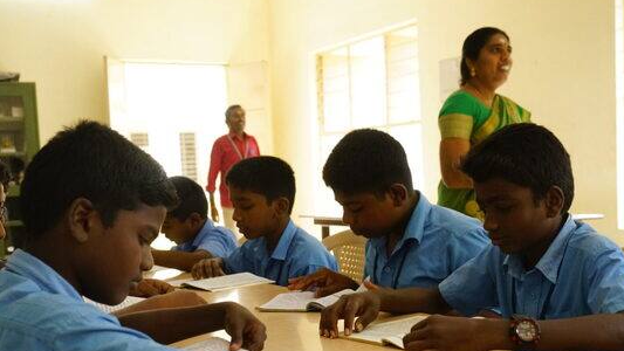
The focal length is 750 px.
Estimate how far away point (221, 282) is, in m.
2.525
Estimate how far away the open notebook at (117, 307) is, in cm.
211.7
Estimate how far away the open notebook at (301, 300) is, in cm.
196.5
